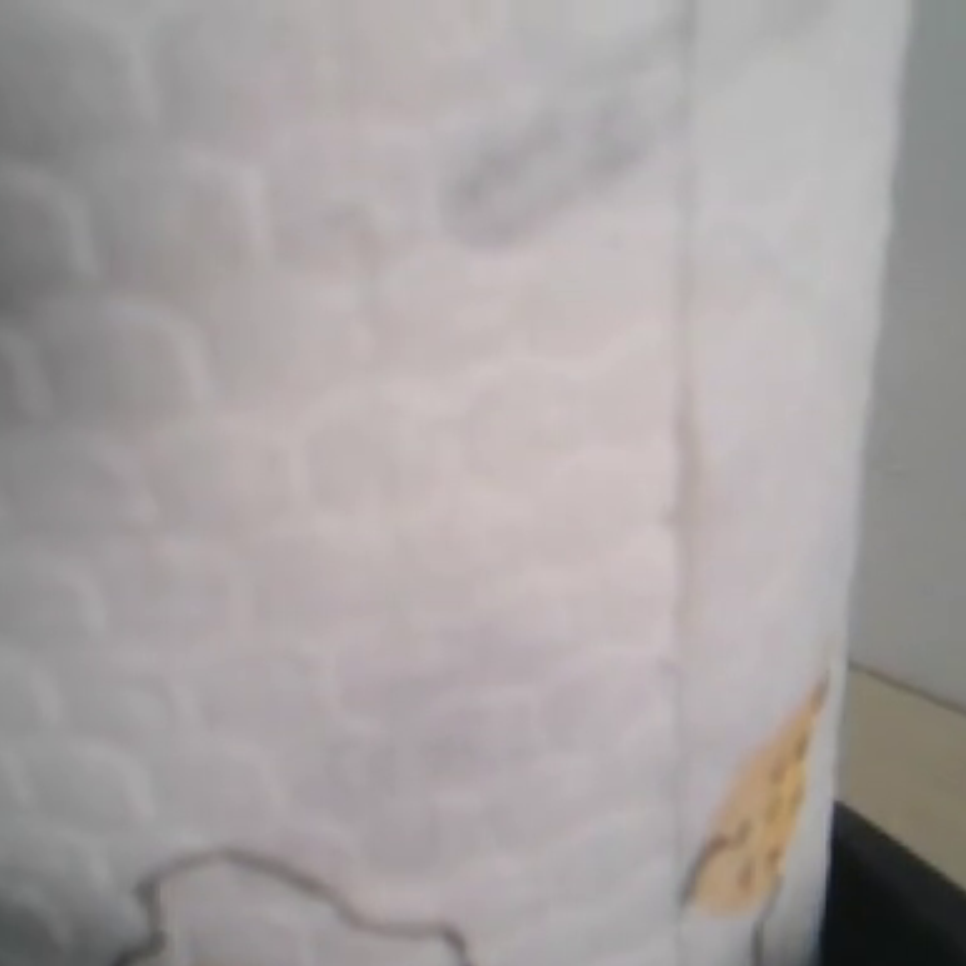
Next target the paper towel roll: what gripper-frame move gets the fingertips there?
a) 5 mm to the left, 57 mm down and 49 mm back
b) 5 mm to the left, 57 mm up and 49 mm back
b

